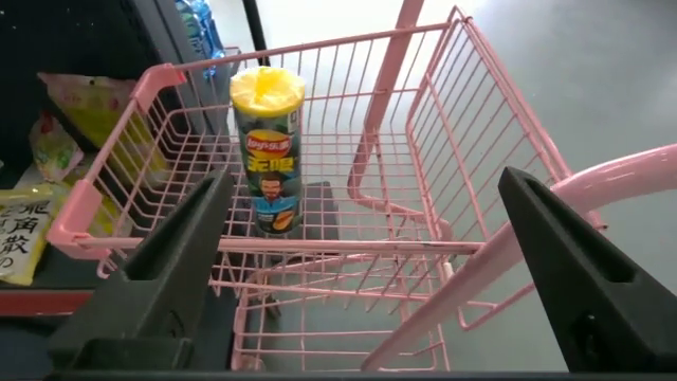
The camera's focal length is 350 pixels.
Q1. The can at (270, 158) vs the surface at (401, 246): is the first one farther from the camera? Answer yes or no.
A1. yes

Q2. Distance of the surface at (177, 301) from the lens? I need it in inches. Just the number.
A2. 3.1

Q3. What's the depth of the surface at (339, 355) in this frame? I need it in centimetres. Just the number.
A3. 76.7

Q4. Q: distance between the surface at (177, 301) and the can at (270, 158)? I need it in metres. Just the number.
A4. 0.242

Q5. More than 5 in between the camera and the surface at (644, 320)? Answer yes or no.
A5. no

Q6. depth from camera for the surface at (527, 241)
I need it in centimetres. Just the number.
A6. 10.3

